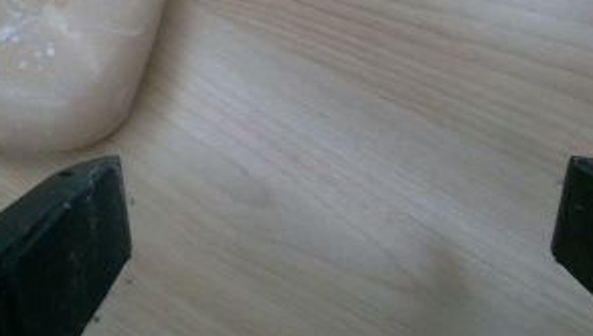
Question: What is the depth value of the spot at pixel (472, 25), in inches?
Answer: Approximately 5.9 inches.

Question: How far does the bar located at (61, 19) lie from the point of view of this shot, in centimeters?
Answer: The bar located at (61, 19) sits about 11.8 centimeters away.

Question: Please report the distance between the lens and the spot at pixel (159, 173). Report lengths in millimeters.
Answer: Depth: 132 millimeters.

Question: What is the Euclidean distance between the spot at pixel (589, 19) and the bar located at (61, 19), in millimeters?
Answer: I get 170 millimeters.

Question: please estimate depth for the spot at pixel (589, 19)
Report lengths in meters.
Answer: Estimated at 0.149 meters.

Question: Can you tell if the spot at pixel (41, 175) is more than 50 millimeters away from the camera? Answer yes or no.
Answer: yes

